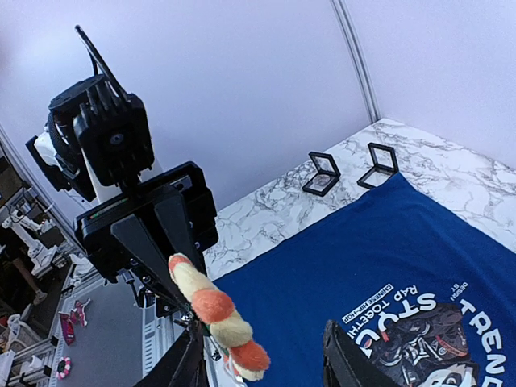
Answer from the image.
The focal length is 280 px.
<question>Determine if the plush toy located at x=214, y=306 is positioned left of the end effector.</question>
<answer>Yes</answer>
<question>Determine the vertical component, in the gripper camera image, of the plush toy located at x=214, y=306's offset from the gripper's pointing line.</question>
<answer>Relative to where the jaws point in the wrist view, the plush toy located at x=214, y=306 is 1.2 centimeters up.</answer>
